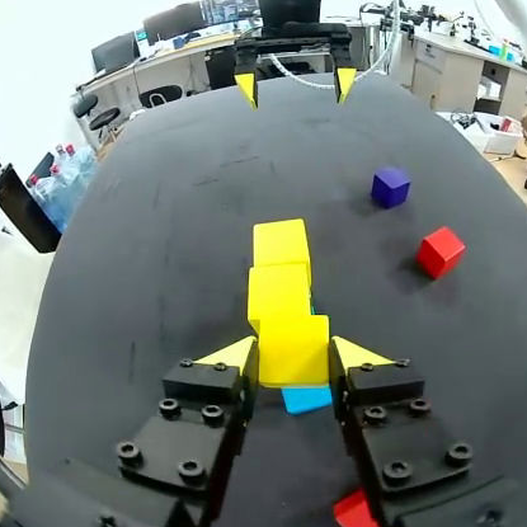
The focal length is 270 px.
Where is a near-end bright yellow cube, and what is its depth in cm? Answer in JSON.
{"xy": [278, 287], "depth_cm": 13.1}
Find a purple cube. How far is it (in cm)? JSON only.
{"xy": [391, 182], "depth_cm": 26.4}
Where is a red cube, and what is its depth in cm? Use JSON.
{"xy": [440, 253], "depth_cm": 20.5}
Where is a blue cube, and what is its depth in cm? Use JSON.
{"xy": [299, 399], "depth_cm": 14.6}
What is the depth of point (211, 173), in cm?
35.1
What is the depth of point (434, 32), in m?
1.73
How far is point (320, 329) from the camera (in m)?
0.11
